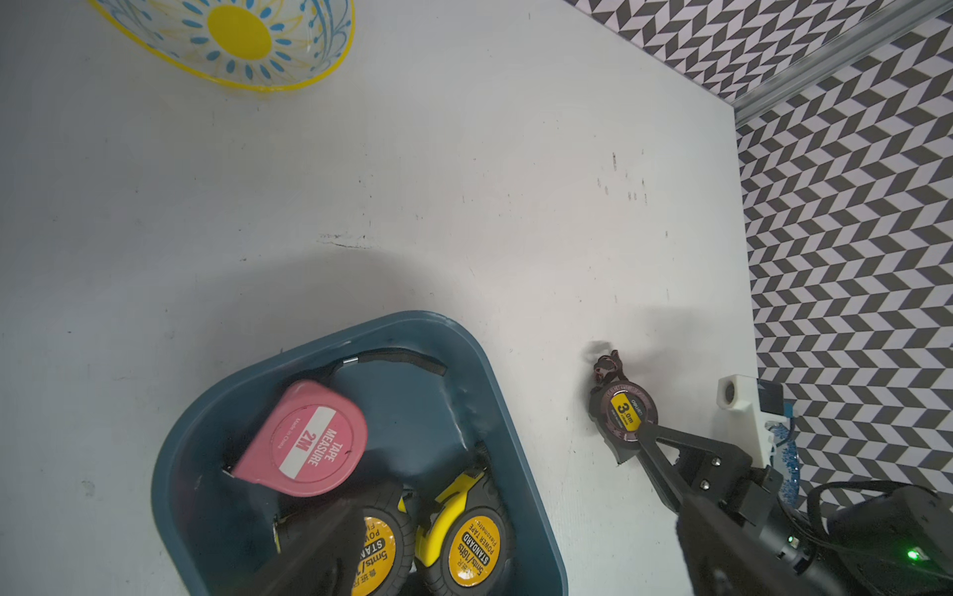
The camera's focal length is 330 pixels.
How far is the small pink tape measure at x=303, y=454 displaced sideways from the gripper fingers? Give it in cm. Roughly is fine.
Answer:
left 11cm
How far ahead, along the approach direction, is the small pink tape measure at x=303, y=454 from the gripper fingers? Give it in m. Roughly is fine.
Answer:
0.08m
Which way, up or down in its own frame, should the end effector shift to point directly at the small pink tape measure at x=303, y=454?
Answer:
down
